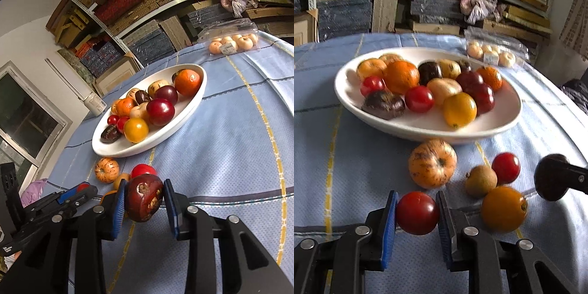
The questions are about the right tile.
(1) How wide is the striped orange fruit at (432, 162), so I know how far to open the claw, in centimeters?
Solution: 4.0
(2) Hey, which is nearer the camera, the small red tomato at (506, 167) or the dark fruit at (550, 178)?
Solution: dark fruit
